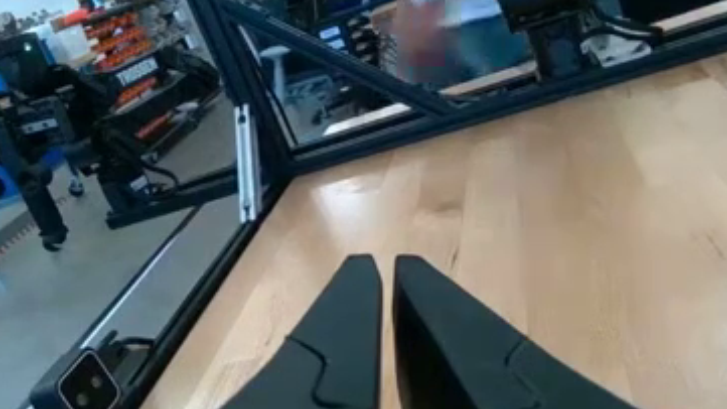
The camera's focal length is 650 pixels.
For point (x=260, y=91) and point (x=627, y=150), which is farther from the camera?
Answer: Point (x=260, y=91)
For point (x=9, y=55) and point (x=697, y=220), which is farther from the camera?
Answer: Point (x=9, y=55)
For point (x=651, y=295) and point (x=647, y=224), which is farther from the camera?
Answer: Point (x=647, y=224)
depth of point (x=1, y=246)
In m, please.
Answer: Approximately 4.294 m
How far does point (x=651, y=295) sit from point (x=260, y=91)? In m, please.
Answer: Approximately 0.535 m
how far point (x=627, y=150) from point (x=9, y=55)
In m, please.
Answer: Approximately 0.832 m
